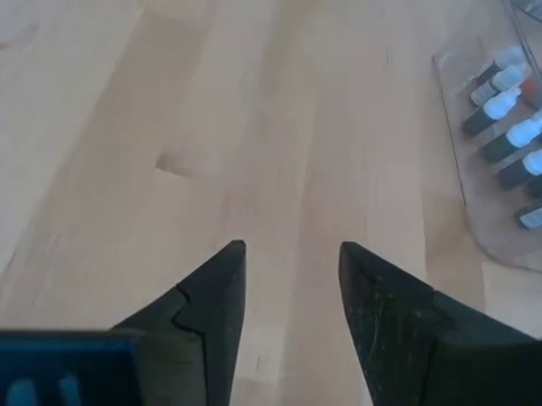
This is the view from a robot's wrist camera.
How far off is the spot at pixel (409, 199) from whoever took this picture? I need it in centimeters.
27.0 cm from the camera.

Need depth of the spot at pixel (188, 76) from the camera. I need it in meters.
The depth is 0.253 m.

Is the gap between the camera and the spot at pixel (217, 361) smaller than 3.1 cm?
No

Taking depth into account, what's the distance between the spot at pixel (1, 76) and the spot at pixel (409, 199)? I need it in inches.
Straight line: 10.8 in.

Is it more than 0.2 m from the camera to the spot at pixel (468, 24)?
Yes

